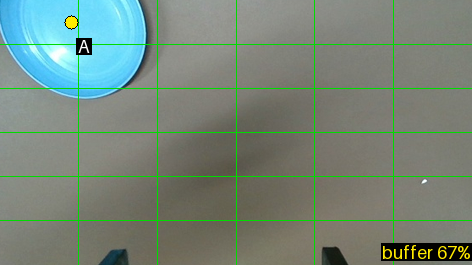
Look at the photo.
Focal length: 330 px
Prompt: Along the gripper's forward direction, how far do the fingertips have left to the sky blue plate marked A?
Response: 313 millimetres or so.

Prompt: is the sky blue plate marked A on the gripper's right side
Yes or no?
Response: no

